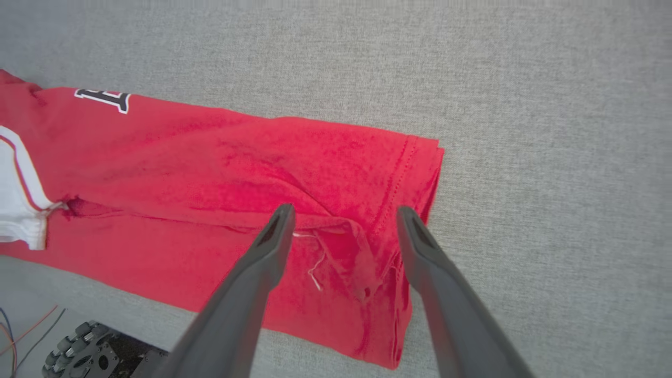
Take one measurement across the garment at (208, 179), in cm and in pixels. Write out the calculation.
True size ≈ 13.7 cm
Opposite edges: (184, 307), (222, 109)
Size in pixels = √((222 - 184)² + (307 - 109)²) = 202 px
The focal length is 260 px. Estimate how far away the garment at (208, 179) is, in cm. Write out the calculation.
Distance from the camera = focal length · true size / size in pixels = 260 · 13.7 / 202 = 17.6 cm
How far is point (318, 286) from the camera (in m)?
0.15
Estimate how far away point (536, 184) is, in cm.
13.7
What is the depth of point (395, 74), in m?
0.16
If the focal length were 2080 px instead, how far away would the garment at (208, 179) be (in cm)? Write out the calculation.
Distance from the camera = focal length · true size / size in pixels = 2080 · 13.7 / 202 = 141.1 cm
